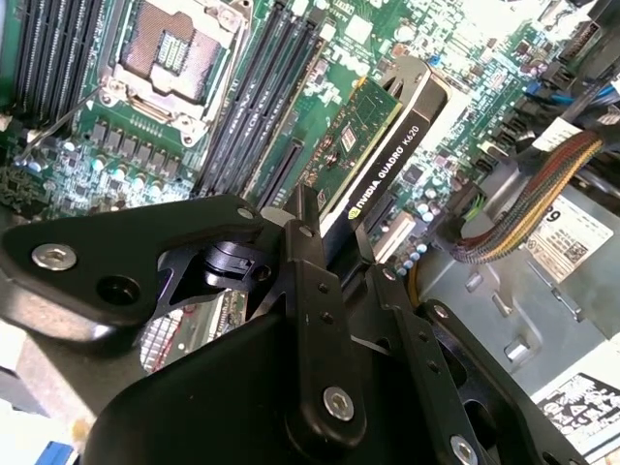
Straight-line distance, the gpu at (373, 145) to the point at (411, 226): 175 mm.
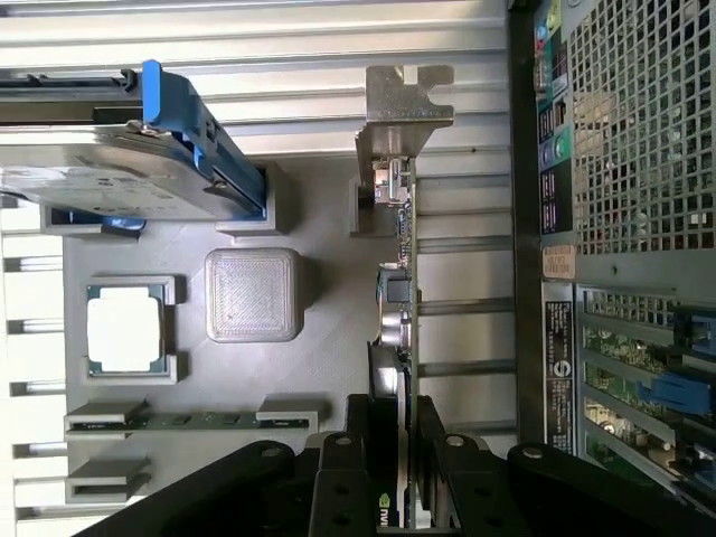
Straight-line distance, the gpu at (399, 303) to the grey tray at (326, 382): 122 mm.
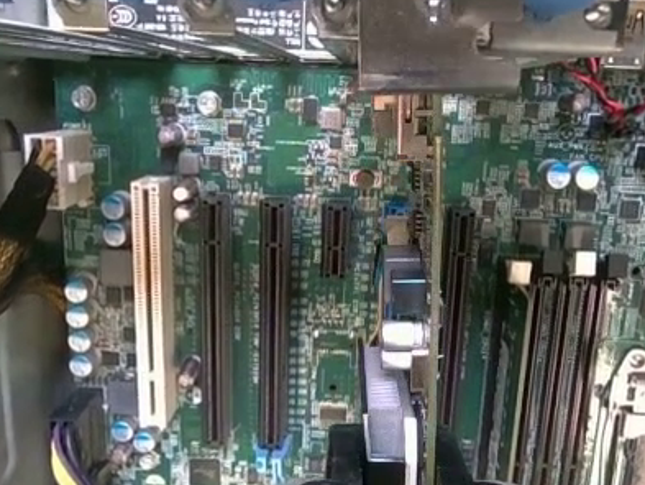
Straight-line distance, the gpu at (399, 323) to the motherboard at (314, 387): 88 mm.
